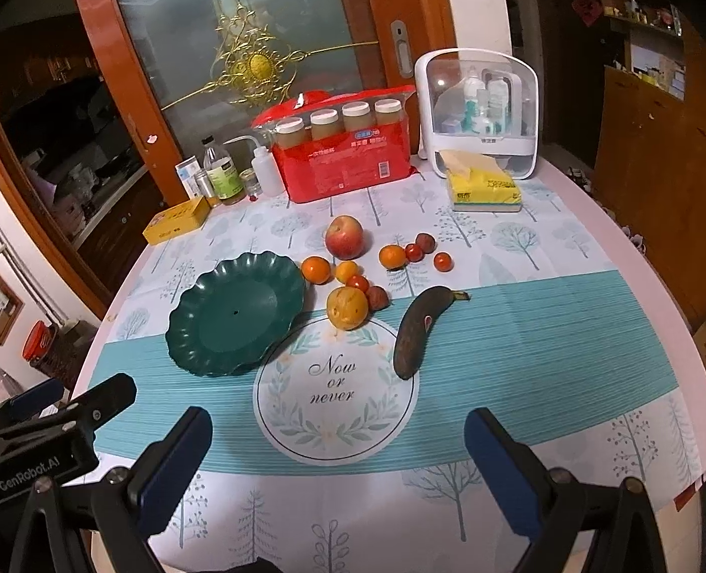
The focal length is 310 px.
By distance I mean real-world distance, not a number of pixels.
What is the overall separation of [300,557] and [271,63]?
3.048 feet

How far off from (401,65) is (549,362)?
72.8 cm

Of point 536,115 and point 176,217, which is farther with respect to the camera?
point 176,217

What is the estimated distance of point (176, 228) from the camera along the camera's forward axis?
0.70m

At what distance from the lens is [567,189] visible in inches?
22.44

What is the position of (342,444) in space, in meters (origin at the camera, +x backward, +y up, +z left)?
(-0.296, -0.167, 0.010)

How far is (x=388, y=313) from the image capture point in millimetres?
411

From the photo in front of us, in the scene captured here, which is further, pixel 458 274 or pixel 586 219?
pixel 586 219

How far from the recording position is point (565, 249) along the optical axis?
0.44 meters

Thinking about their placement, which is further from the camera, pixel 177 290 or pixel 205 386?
pixel 177 290

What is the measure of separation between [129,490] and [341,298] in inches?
13.01

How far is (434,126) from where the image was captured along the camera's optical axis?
1.842ft

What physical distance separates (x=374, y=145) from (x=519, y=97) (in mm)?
339

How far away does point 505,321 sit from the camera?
36.8 cm

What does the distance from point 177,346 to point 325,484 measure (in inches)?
12.00

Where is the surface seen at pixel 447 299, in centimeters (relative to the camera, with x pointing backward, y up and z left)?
(-39.2, -1.5, -12.5)

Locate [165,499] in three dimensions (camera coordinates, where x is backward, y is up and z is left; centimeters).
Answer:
(-6.3, -6.3, 5.7)

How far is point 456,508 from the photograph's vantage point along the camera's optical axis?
0.23 meters

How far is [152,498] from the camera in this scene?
5.7 cm

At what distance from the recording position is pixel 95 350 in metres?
0.48

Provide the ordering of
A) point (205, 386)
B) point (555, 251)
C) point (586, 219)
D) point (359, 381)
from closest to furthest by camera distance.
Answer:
point (359, 381)
point (205, 386)
point (555, 251)
point (586, 219)

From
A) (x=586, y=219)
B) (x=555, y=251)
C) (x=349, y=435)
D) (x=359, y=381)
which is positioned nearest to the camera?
(x=349, y=435)

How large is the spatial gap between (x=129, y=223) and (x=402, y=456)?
74.18 inches
